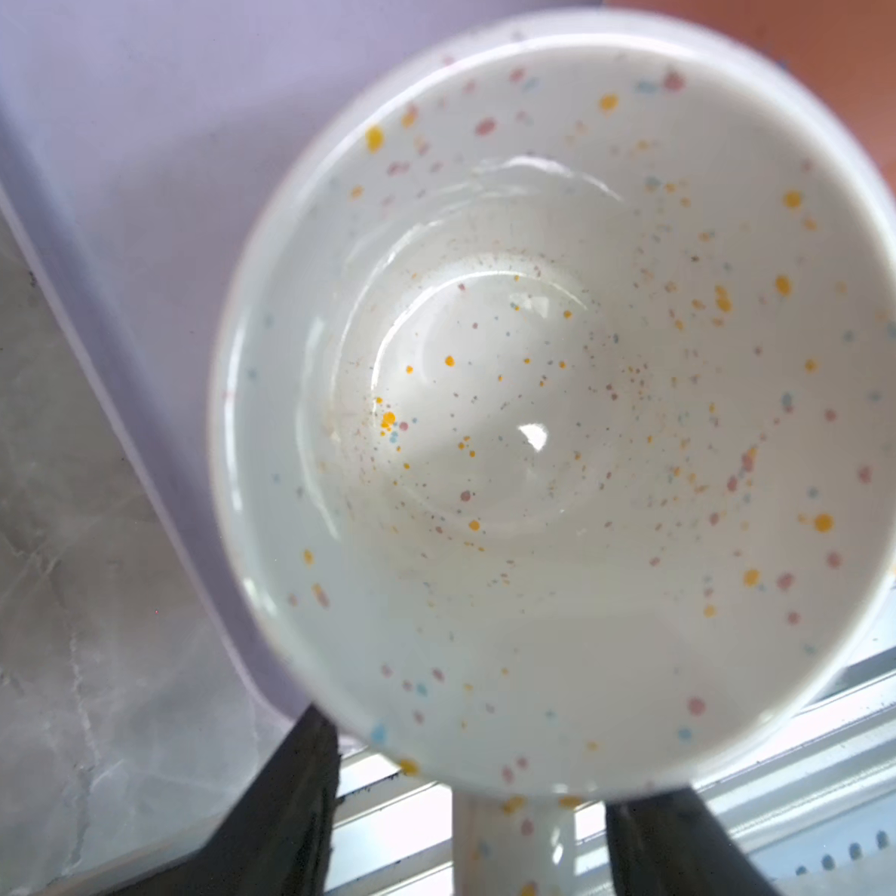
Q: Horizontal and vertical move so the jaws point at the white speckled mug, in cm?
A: right: 0.3, up: 2.2
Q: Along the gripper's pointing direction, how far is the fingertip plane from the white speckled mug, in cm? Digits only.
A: 6.2
